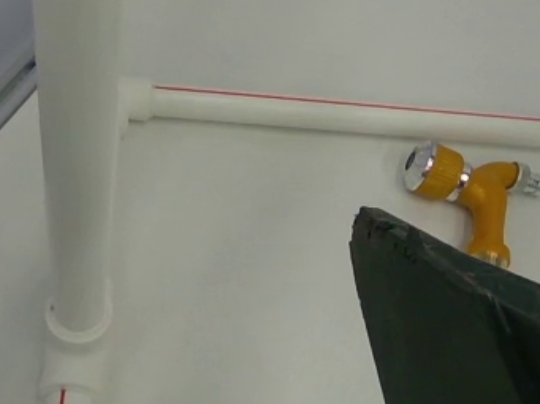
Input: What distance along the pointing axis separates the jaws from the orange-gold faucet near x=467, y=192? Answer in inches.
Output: 6.5
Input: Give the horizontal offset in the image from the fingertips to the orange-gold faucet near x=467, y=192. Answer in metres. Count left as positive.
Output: -0.201
